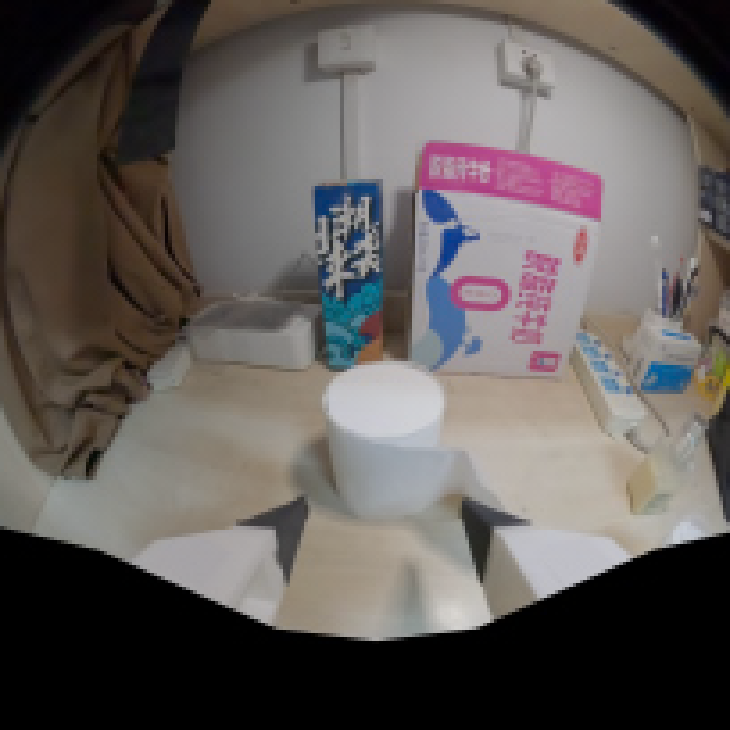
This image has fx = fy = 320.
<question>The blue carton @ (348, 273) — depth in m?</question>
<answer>0.335</answer>
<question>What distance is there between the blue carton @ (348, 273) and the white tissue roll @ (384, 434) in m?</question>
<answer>0.212</answer>
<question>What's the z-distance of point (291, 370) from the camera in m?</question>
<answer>0.419</answer>
